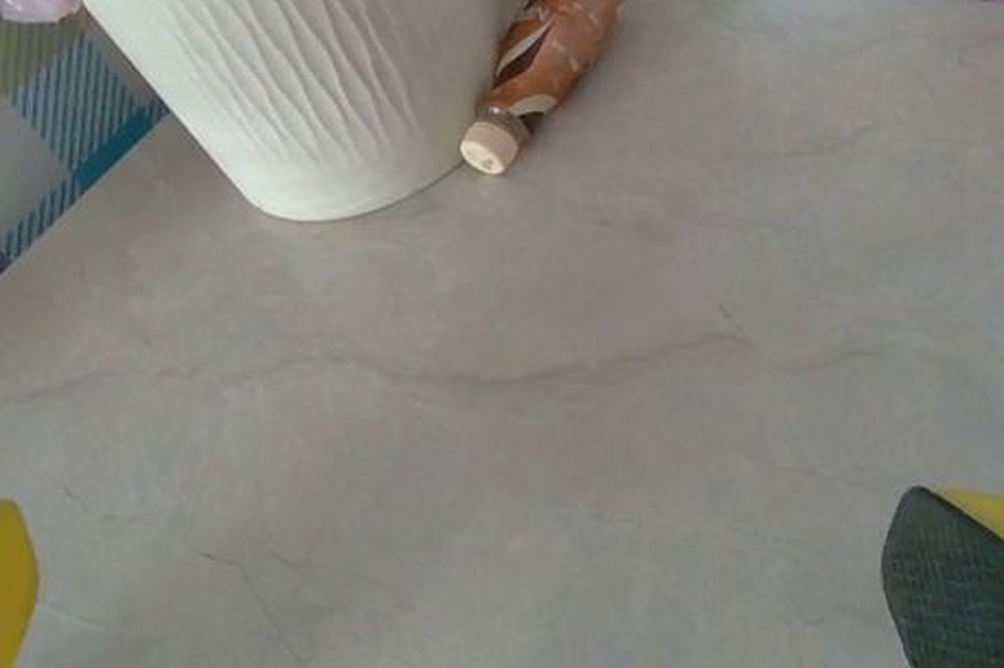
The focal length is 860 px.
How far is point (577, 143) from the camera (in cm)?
52.9
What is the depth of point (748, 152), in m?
0.474
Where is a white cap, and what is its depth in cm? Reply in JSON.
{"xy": [487, 145], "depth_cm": 51.7}
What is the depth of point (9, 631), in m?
0.090
